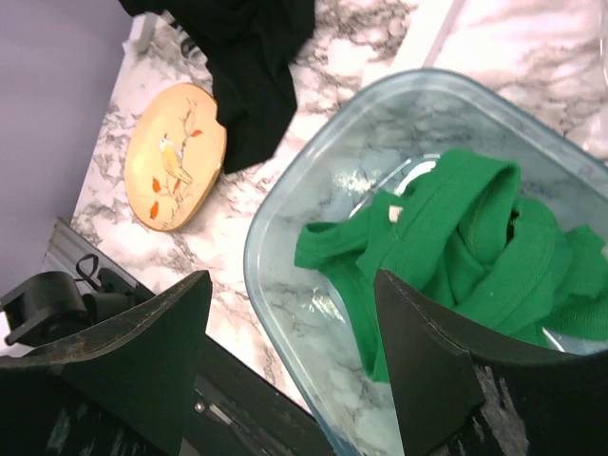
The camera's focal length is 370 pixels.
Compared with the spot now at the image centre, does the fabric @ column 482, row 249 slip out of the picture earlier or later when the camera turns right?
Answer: later
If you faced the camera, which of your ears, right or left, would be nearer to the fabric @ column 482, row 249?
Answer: left
